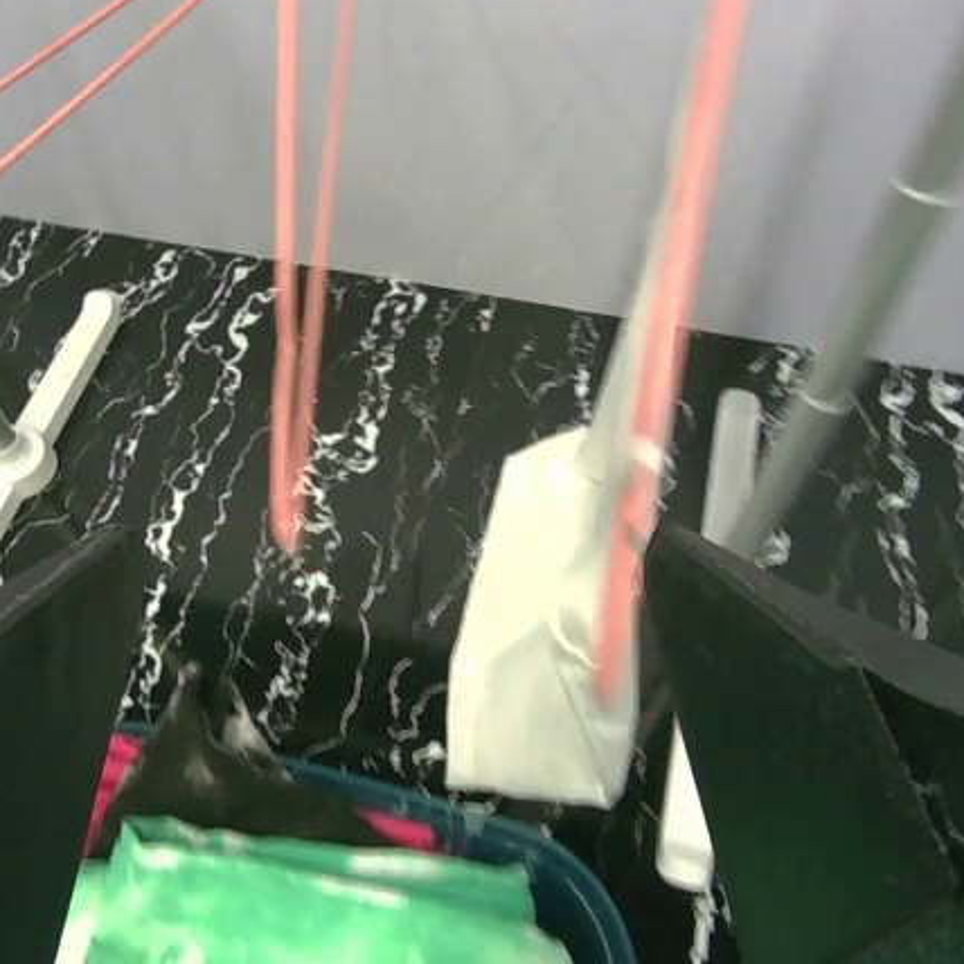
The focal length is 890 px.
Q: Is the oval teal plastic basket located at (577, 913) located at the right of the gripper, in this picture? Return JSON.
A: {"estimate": true}
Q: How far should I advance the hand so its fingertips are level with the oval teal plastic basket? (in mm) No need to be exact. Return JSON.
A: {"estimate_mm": 20}
